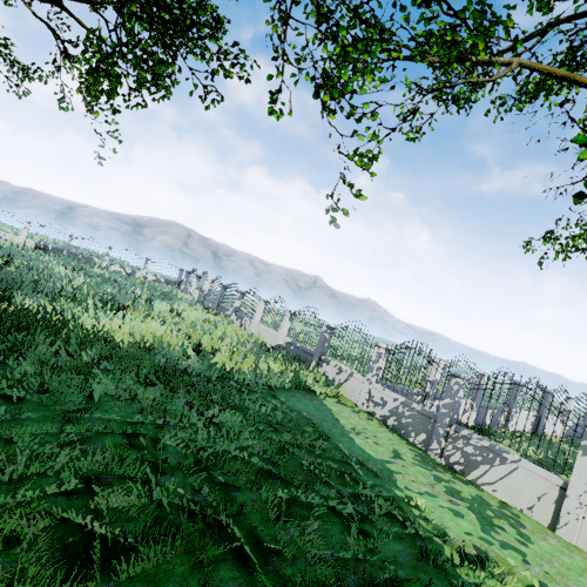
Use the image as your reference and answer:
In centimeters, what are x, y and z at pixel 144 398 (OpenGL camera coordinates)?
(-290, -208, -756)

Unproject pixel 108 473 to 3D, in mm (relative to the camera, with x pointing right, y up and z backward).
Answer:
(-2364, -2327, -4964)

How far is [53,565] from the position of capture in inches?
128

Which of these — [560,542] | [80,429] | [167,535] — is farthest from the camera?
[560,542]

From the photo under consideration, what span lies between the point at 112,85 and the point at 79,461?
43.9 ft

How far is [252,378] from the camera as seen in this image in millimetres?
11497

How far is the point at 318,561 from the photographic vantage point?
4.42 m

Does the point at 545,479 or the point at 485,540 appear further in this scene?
the point at 545,479

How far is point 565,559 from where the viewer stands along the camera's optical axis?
20.4 ft

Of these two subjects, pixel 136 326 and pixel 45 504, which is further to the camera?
pixel 136 326

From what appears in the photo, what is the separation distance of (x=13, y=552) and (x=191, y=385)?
6.14 meters

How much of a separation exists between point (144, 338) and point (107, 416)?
5970 millimetres

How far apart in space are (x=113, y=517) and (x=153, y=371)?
489cm

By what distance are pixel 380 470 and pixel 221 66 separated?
14.0m

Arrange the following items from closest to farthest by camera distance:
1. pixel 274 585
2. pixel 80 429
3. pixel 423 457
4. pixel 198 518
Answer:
pixel 274 585 < pixel 198 518 < pixel 80 429 < pixel 423 457

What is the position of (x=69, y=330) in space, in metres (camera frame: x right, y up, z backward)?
(-5.70, -0.96, -9.94)

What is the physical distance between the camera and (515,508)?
808 cm

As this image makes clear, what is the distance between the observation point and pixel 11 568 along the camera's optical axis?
3.01 m

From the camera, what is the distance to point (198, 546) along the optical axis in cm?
404

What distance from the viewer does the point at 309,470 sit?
676cm

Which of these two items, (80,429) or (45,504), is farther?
(80,429)

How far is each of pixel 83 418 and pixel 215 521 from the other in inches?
119

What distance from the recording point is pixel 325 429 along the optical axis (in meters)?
8.98
